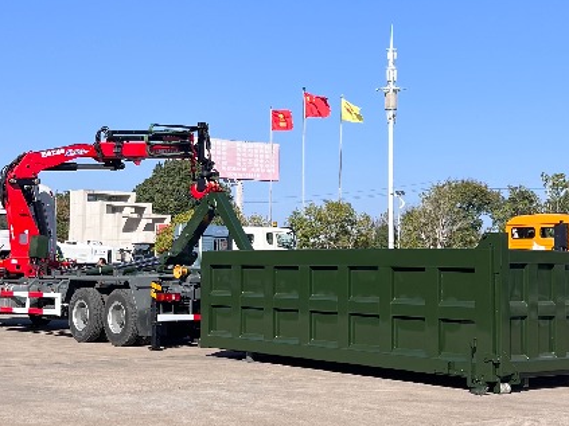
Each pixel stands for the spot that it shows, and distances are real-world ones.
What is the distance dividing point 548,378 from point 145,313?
7707 mm

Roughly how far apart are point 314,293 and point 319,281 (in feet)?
0.72

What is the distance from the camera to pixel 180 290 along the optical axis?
1971cm

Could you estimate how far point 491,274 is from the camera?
13572 mm

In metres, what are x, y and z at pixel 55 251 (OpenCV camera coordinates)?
(-5.60, 0.96, 25.69)

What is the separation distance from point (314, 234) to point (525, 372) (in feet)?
143

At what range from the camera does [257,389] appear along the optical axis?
13785 millimetres

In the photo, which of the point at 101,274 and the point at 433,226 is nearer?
the point at 101,274

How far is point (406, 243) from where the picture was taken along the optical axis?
67.7m

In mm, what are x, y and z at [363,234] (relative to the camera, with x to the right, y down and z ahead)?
(4485, 1218, 59965)

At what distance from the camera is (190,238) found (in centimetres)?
2193

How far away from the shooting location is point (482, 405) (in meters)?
12.6

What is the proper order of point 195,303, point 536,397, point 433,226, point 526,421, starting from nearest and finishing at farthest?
point 526,421 < point 536,397 < point 195,303 < point 433,226

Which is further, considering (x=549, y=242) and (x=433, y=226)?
(x=433, y=226)

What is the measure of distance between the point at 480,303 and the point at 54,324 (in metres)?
15.6

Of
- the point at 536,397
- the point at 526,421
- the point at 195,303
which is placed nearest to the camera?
the point at 526,421

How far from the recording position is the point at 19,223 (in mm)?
25046

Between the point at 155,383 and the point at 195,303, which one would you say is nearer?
the point at 155,383

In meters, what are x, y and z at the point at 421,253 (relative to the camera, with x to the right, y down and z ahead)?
(1.84, 0.54, 14.26)

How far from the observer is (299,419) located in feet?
36.6

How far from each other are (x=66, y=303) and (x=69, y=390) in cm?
867

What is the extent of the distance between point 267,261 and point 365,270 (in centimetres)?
220

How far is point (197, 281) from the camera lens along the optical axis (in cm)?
1999
